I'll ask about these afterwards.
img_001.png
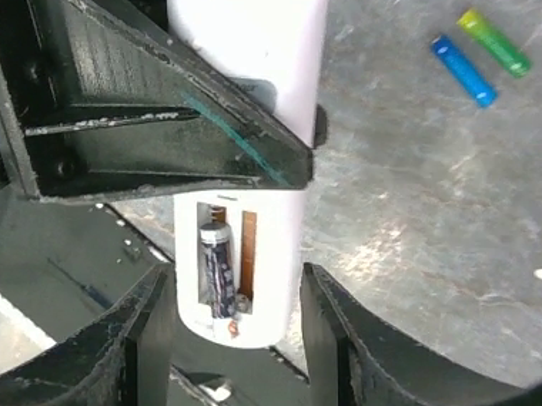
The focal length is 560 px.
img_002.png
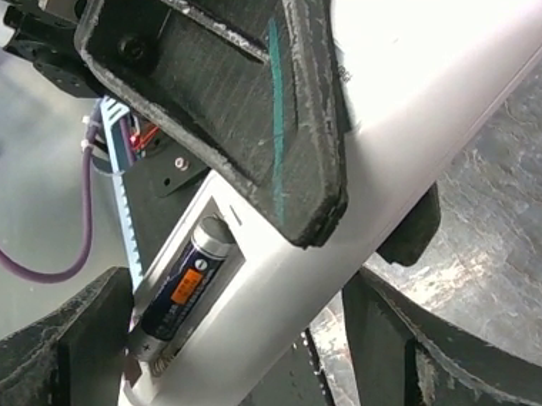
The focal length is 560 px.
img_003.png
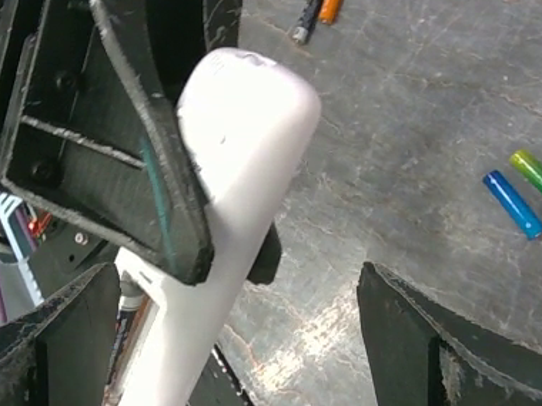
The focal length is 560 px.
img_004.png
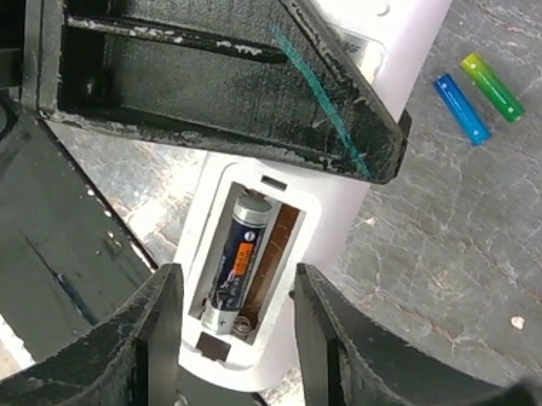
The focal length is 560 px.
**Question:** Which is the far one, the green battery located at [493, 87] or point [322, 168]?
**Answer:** the green battery located at [493, 87]

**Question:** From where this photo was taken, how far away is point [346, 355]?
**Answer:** 9 cm

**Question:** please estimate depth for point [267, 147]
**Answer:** 13 cm

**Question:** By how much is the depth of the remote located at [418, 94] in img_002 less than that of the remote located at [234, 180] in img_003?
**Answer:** 5 cm

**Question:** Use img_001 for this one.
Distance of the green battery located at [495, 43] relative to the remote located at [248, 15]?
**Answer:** 18 cm

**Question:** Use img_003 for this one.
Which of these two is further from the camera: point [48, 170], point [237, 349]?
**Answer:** point [237, 349]

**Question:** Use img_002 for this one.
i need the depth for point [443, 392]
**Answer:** 8 cm

